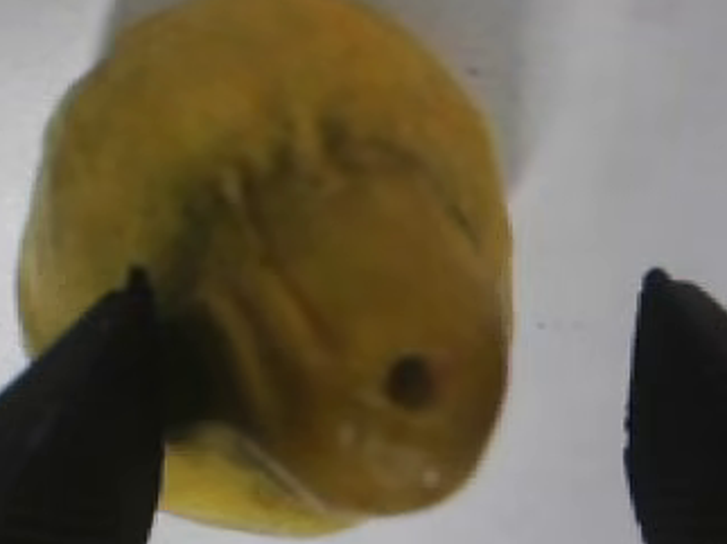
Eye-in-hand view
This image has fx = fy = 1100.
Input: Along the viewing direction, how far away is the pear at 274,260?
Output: 11.3 centimeters
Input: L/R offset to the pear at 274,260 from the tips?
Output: 1.3 centimeters to the left
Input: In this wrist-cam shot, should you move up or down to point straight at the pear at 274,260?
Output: up
